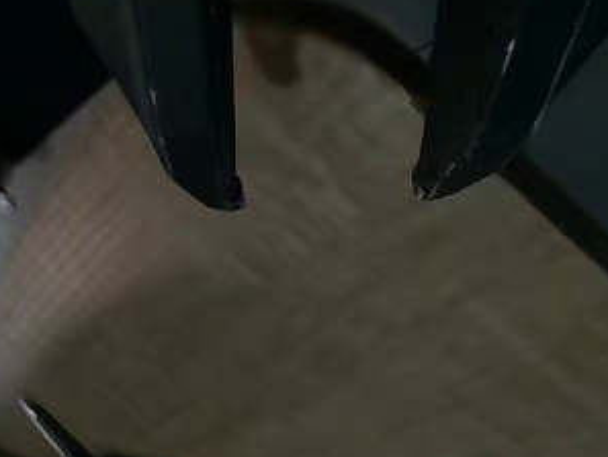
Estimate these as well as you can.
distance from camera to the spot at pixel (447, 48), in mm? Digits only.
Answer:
99
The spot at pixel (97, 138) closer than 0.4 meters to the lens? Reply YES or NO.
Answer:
YES
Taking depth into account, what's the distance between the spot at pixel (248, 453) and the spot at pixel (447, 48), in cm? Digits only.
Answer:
13.8
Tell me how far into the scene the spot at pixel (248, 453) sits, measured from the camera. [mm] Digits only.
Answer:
208
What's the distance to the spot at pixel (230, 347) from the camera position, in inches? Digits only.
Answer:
6.9
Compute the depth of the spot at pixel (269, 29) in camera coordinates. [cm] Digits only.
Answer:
12.1
